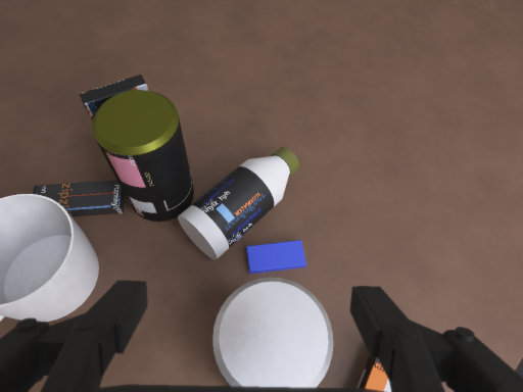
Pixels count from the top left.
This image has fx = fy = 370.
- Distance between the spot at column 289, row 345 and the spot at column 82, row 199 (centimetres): 25.3
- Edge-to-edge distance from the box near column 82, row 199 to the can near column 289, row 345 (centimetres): 15.9
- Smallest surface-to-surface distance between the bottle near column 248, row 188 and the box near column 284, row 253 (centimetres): 1.1
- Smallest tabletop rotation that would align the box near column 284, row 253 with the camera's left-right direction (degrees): 8
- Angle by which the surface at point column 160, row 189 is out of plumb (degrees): 0
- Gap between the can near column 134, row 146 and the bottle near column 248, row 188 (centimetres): 1.3
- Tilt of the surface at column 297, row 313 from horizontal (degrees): 0
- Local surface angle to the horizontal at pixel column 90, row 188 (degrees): 0
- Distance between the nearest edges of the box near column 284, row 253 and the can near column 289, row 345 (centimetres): 3.7
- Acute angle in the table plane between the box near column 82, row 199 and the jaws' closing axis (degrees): 7
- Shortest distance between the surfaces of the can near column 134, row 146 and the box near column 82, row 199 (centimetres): 0.6
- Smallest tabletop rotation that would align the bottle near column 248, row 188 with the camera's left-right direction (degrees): 46
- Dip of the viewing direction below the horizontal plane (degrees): 60
